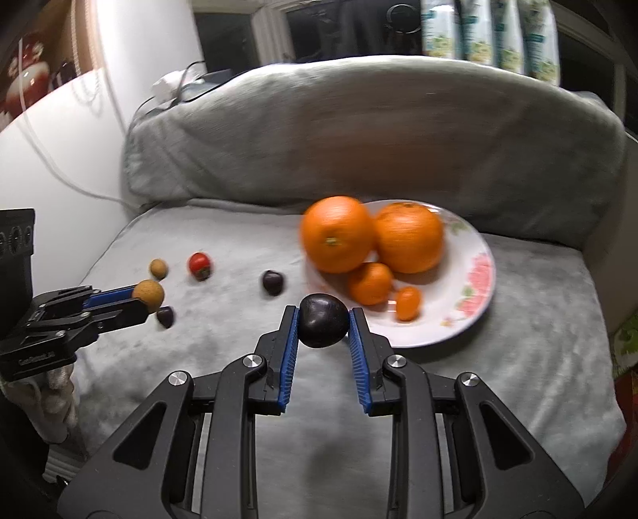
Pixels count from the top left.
Could a parallel gripper set to 0.09 m close around the big orange at (337, 226)? Reply YES or NO. YES
what's the real distance the white plate at (457, 290) to the big orange at (337, 226) Around 0.121 m
